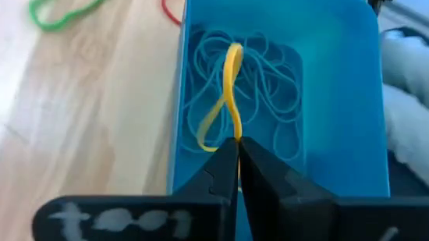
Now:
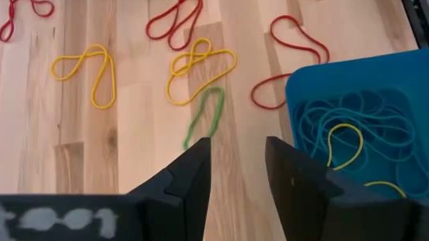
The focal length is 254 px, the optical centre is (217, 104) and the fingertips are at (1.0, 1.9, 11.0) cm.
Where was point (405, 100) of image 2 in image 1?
[301, 65]
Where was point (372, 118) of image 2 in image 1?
[271, 69]
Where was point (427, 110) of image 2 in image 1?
[322, 85]
